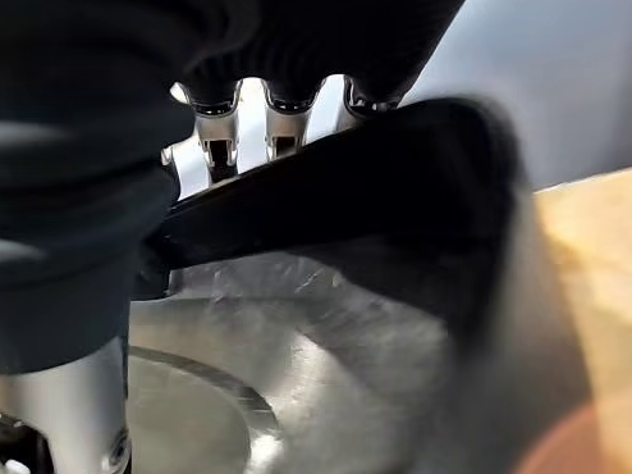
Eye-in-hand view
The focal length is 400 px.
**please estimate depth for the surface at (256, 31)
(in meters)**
0.07m

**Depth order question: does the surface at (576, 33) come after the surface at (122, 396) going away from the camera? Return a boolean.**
true

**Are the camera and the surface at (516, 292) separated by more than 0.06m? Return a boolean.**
true

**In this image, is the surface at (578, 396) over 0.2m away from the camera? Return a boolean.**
false

